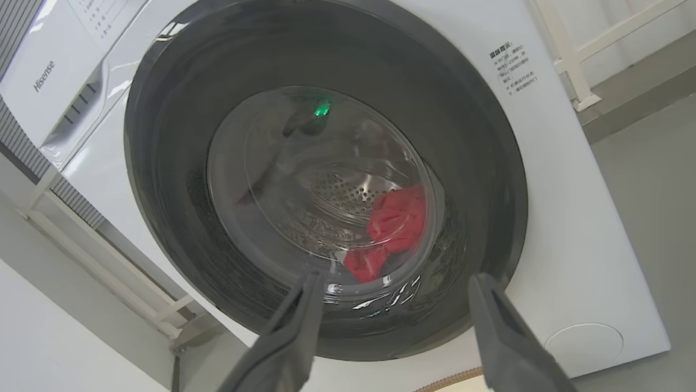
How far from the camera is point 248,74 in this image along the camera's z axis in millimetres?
378

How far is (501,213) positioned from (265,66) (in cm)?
26.9

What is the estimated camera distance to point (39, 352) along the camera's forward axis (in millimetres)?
1346

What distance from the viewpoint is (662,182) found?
2.360ft

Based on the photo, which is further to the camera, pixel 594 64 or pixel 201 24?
pixel 594 64

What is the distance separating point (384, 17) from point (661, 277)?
0.611 metres

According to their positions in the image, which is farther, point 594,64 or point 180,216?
point 594,64

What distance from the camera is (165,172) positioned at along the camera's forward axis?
0.456 m

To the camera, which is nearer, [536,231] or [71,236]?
[536,231]

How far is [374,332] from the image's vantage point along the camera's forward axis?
0.477m

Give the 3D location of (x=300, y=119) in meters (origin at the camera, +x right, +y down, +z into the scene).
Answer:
(-0.055, -0.088, 0.449)

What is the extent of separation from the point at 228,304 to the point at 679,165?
0.933 metres

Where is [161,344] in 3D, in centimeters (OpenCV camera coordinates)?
(-85.4, 68.5, 171.8)

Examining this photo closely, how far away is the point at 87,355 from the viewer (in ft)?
4.575

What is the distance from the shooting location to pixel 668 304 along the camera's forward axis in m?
0.500

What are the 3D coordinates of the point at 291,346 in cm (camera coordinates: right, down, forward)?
(-1.2, 3.1, 7.5)

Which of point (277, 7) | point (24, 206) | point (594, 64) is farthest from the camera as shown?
point (24, 206)

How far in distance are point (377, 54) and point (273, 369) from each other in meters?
0.297

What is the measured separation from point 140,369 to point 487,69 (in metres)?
1.659

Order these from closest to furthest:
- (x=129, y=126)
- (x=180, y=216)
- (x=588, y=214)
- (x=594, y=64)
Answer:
1. (x=588, y=214)
2. (x=129, y=126)
3. (x=180, y=216)
4. (x=594, y=64)

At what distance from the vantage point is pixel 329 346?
0.508 meters

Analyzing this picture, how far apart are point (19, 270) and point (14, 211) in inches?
14.28

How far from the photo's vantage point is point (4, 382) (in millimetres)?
1317
